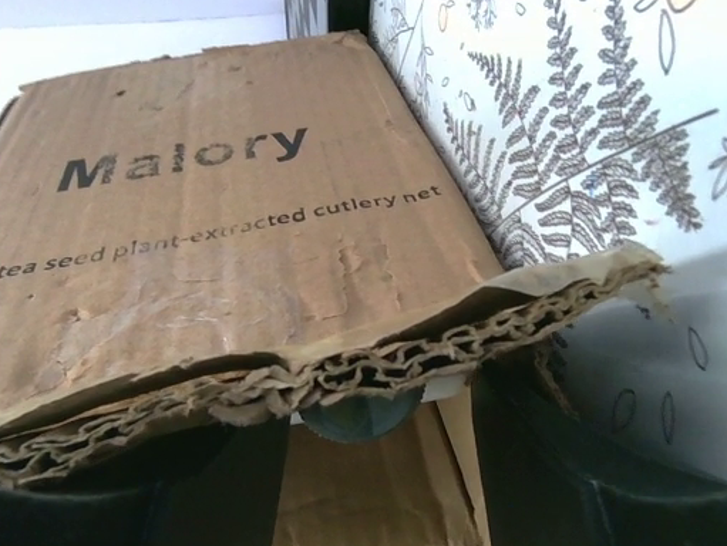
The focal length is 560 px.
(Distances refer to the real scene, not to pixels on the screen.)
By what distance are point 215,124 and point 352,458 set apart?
0.446 feet

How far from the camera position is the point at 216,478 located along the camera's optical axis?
86 mm

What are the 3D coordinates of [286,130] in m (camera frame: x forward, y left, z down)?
(0.204, 0.027, -0.051)

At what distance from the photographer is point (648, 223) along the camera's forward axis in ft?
0.295

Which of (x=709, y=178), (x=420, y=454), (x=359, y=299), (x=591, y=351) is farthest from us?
(x=420, y=454)

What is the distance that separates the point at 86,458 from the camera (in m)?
0.079

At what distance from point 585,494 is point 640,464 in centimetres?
1.7

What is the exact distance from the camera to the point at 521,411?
101 mm

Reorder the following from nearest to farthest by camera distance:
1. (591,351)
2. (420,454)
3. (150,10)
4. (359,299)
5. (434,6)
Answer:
(591,351) < (359,299) < (434,6) < (420,454) < (150,10)

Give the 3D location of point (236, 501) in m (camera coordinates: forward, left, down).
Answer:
(0.097, 0.022, 0.040)

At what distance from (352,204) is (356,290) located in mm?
38

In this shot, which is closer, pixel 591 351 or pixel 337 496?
pixel 591 351

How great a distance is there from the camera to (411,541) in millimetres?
187

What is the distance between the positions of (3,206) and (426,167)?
0.442ft

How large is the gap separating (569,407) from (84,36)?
0.900 metres

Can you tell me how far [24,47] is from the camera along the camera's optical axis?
2.641 ft

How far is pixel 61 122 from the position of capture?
23.1cm

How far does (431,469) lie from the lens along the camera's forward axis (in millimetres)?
203

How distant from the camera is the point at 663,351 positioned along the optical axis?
0.089m

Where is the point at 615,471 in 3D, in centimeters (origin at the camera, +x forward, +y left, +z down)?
(7.2, -3.4, 2.7)

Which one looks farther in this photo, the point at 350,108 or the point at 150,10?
the point at 150,10

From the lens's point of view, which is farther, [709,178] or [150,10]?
[150,10]

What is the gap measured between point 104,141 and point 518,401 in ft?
0.595
